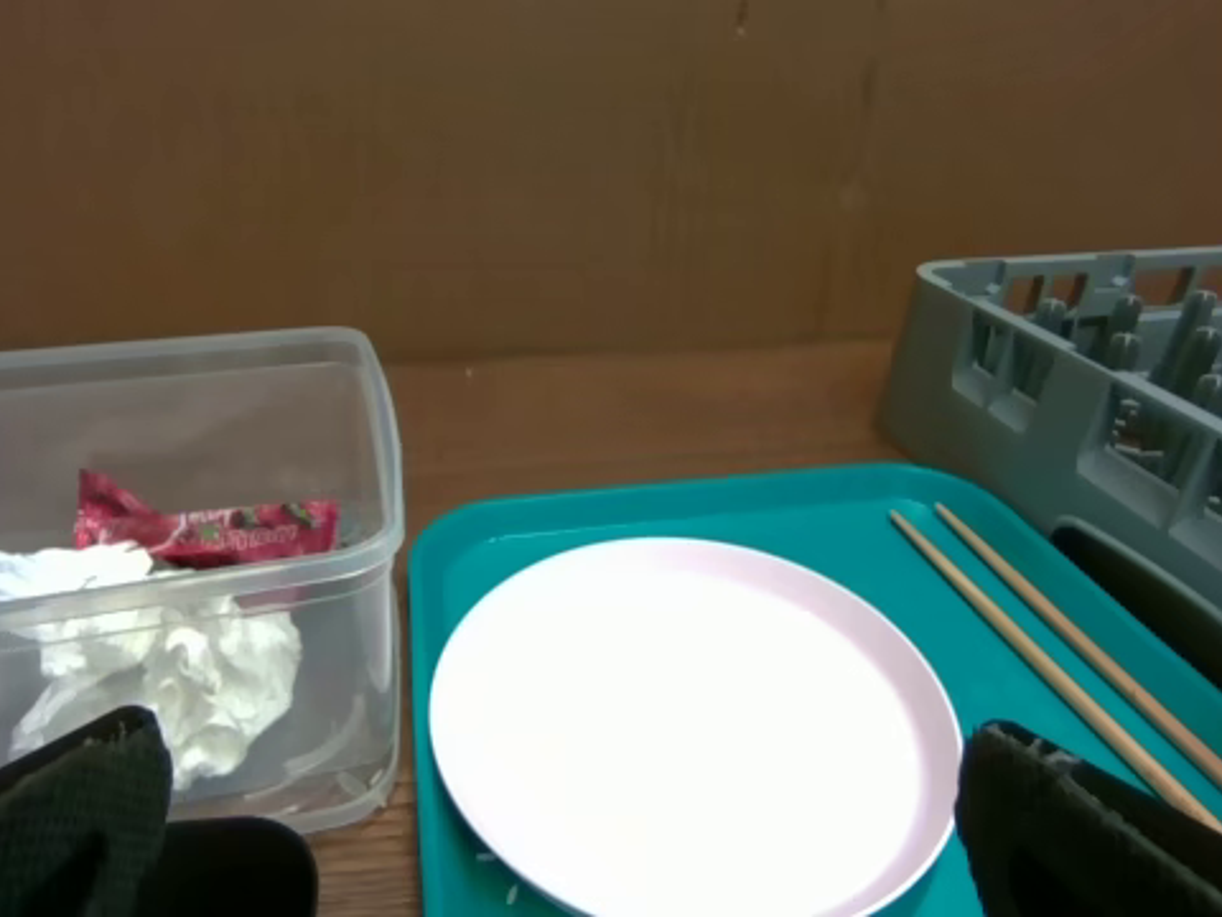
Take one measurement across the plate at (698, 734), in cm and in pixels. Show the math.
Physical span ≈ 18.3 cm
Edge pixels: (428, 727), (958, 727)
Span in pixels = 958 − 428 = 530 px
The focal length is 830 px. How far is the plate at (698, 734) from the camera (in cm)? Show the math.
Distance = focal length × physical span / span in pixels = 830 × 18.3 / 530 = 28.7 cm
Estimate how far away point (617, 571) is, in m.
0.367
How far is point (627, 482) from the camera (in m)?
0.470
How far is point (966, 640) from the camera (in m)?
0.354
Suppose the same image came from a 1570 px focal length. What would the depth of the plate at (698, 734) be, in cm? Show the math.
Distance = focal length × physical span / span in pixels = 1570 × 18.3 / 530 = 54.2 cm
